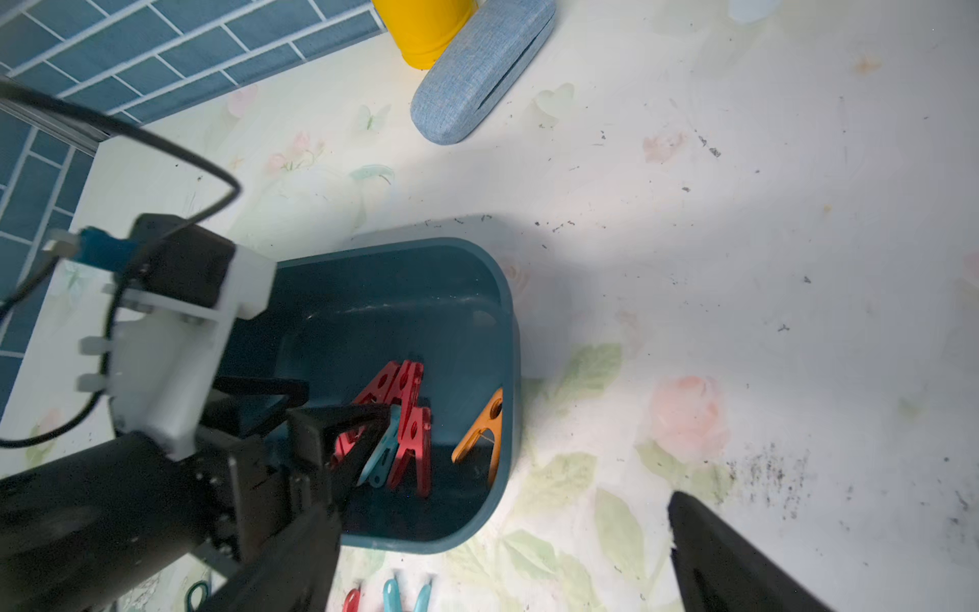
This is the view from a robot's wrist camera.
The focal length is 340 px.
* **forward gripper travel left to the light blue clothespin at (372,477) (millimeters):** 117
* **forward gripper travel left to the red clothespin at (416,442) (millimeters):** 118
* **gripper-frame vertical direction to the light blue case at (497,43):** up
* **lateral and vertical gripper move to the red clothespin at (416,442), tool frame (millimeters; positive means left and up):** 56, -95
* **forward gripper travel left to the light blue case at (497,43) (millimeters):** 295
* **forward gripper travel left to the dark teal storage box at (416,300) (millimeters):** 201
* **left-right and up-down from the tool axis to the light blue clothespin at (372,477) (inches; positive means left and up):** 4, -5
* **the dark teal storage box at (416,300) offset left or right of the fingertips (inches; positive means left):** 3
